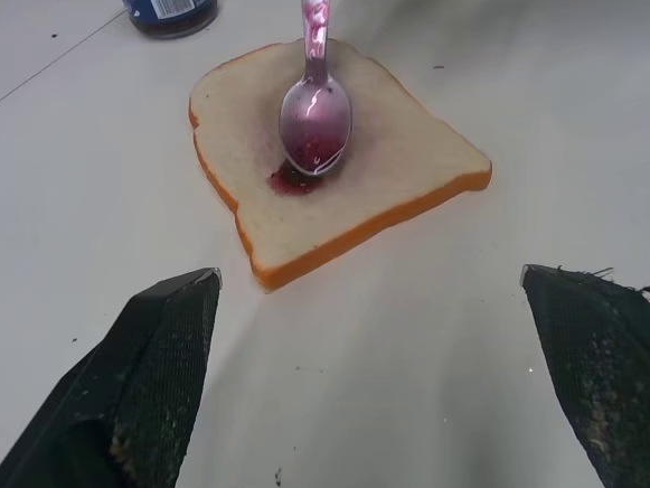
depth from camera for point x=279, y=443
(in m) 0.137 m
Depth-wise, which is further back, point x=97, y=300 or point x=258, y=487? point x=97, y=300
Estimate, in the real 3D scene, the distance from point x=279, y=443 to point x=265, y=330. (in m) 0.039 m
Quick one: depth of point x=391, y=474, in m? 0.129 m
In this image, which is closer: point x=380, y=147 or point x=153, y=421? point x=153, y=421
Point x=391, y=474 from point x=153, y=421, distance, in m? 0.086 m
